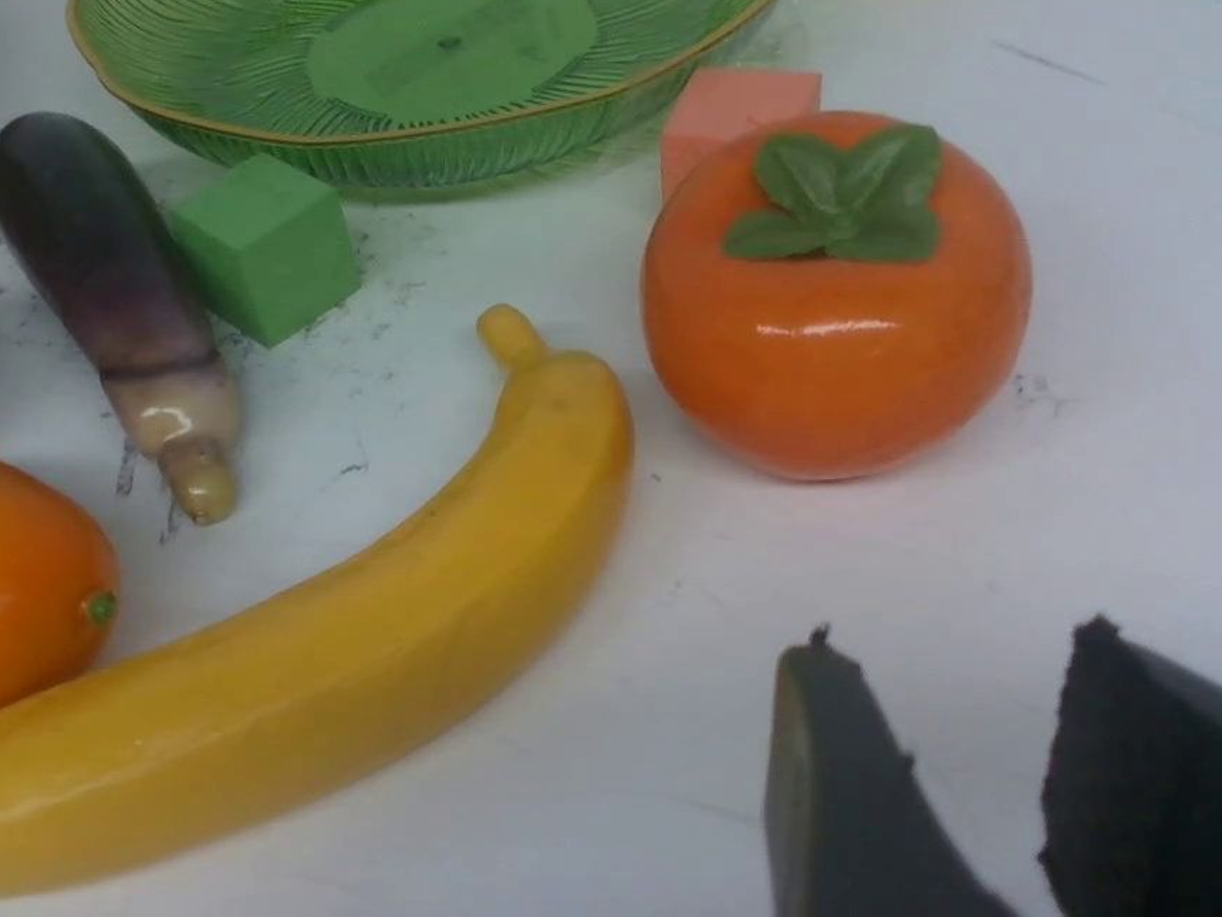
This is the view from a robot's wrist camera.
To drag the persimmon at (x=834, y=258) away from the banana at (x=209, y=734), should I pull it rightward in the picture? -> Yes
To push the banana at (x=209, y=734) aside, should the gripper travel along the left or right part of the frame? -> Left
